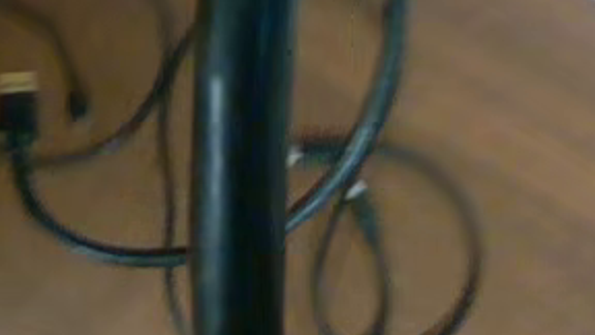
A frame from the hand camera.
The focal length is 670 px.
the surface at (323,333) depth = 0.433 m.
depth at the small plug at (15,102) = 0.485 m.
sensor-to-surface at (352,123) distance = 0.473 m.
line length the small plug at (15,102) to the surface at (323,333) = 0.277 m.
